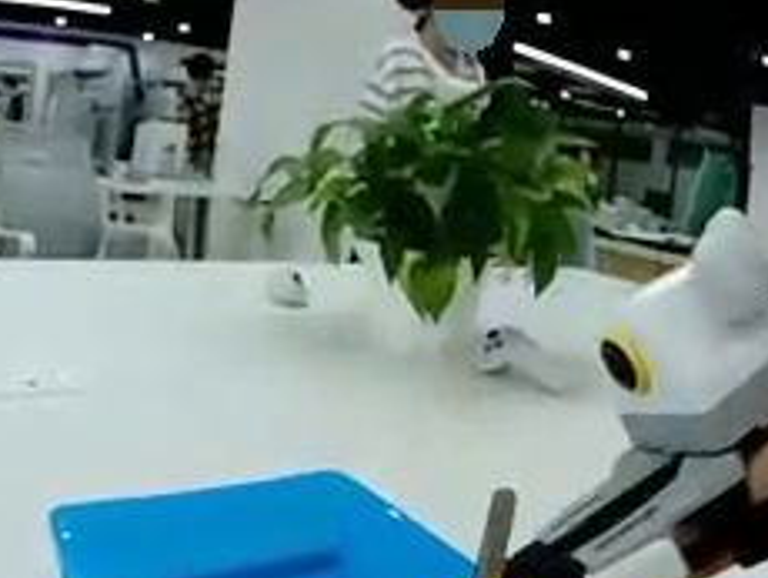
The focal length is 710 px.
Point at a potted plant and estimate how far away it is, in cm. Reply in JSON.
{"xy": [465, 185], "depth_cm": 73.0}
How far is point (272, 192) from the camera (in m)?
0.890
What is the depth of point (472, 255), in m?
0.747
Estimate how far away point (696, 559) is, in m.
0.207
